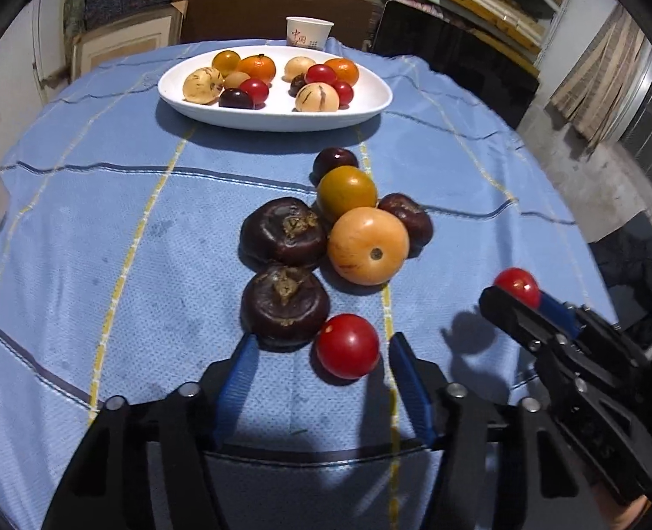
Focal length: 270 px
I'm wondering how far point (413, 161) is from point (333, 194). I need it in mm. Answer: approx 137 mm
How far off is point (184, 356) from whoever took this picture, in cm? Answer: The camera is 11.2 cm from point (184, 356).
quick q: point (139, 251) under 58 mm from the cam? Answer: No.
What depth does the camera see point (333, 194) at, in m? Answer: Its depth is about 0.150 m.
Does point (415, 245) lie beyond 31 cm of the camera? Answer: No.
